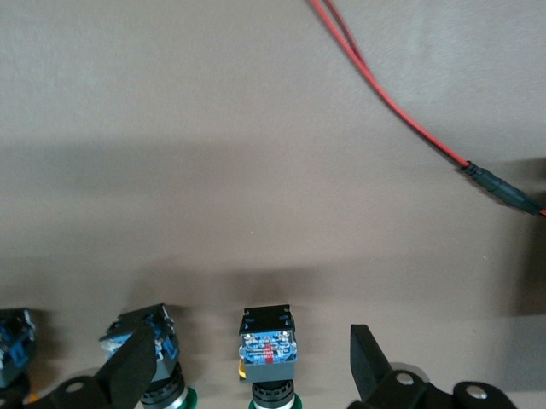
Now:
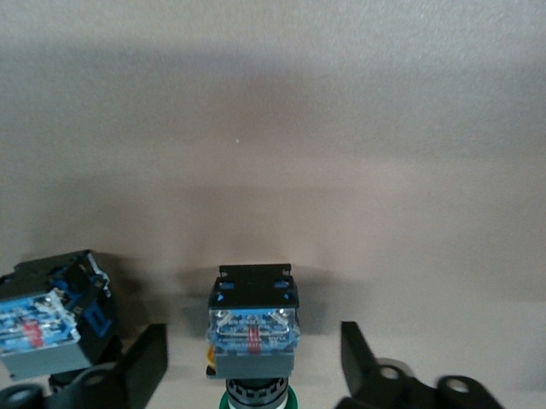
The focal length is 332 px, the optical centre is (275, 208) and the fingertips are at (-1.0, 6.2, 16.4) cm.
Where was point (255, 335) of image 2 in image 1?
[269, 350]
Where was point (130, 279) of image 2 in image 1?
[188, 321]
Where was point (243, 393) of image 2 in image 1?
[264, 393]
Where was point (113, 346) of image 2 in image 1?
[177, 367]
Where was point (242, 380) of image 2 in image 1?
[263, 383]
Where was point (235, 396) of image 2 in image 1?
[259, 396]
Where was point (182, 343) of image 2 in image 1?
[221, 365]
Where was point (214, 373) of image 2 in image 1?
[245, 379]
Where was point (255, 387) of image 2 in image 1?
[271, 388]
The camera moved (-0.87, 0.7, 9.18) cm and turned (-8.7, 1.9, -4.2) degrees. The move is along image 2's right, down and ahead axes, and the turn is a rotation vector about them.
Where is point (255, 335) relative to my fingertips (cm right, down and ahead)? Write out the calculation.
Match in image 1: (269, 350)
Lens distortion: small
With the camera's turn undone = (269, 350) rotated by (8.7, -1.9, 4.2) degrees = (250, 293)
Parallax in y = 293 − 335 = -42 px
Pixels from centre = 293 − 208 = 85 px
Depth = (focal length × move down − pixels from centre × move ahead) ÷ parallax = (332 × 0.7 − 85 × 9.18) ÷ (-42) = (232.4 − 780.3) ÷ (-42) = -547.9 ÷ (-42) = 13.0 cm
Right of the camera = (x − centre x) × depth ÷ focal length = (255 − 275) × 13.0 ÷ 332 = -0.8 cm
Down from the camera = (y − centre y) × depth ÷ focal length = (335 − 208) × 13.0 ÷ 332 = 5.0 cm
From the fingertips = (right, down, depth) − fingertips = (-0.8, 5.0, 13.0) − (-1.0, 6.2, 16.4) = (0.2, -1.2, -3.4) cm
Between the fingers? maybe
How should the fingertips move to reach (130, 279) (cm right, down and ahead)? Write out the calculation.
Match in image 1: (188, 321)
Lens distortion: small
With the camera's turn undone = (188, 321) rotated by (8.7, -1.9, 4.2) degrees = (174, 261)
Parallax in x = 174 − 130 = 44 px
Pixels from centre = 174 − 275 = -101 px
Depth = (focal length × move right − pixels from centre × move ahead) ÷ parallax = (332 × (-0.87) − (-101) × 9.18) ÷ 44 = (-288.84 − (-927.18)) ÷ 44 = 638.34 ÷ 44 = 14.5 cm
Right of the camera = (x − centre x) × depth ÷ focal length = (130 − 275) × 14.5 ÷ 332 = -6.3 cm
Down from the camera = (y − centre y) × depth ÷ focal length = (279 − 208) × 14.5 ÷ 332 = 3.1 cm
From the fingertips = (right, down, depth) − fingertips = (-6.3, 3.1, 14.5) − (-1.0, 6.2, 16.4) = (-5.3, -3.1, -1.9) cm
Between the fingers? no
